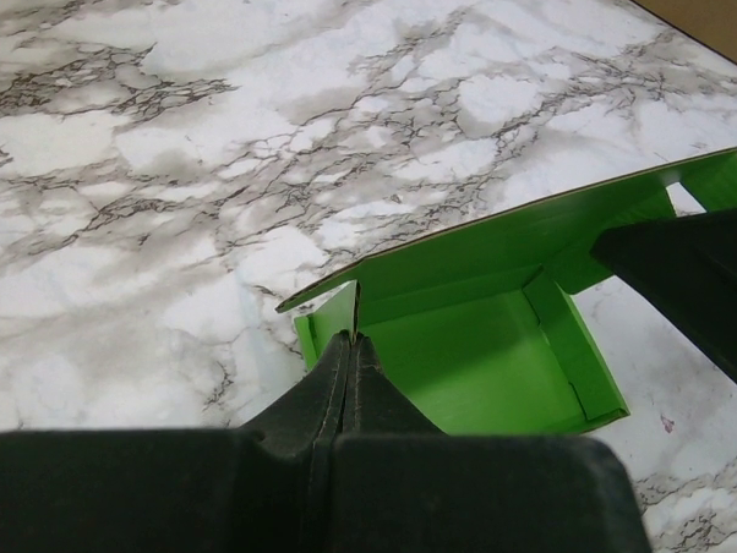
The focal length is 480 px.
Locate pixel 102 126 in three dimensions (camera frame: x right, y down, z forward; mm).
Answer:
(-142, -80, 257)

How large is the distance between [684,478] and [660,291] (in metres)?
0.12

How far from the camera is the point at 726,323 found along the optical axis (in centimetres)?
15.3

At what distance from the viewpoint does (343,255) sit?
0.814 ft

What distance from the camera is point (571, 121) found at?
330 millimetres

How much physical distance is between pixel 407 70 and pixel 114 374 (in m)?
0.26

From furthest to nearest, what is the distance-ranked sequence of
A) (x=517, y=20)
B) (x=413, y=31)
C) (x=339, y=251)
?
1. (x=517, y=20)
2. (x=413, y=31)
3. (x=339, y=251)

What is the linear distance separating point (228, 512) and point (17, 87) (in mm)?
310

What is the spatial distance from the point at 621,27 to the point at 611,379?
0.33m

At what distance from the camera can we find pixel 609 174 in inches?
12.33

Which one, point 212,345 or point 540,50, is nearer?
point 212,345

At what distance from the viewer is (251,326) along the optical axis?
0.22 metres

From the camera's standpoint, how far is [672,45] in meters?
0.40

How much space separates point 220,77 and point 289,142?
62 mm

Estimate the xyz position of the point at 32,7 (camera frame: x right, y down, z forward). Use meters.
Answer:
(-0.199, -0.159, 0.287)

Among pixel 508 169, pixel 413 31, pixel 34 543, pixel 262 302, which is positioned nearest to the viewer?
pixel 34 543

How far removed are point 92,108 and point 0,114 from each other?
0.04 meters

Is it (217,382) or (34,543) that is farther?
(217,382)

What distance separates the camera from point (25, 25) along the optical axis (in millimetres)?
280

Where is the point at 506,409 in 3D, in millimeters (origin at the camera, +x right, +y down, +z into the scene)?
(66, 63, 226)

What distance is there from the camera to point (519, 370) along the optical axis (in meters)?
0.24

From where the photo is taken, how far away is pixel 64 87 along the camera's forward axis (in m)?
0.27

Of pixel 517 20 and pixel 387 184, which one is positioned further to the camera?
pixel 517 20
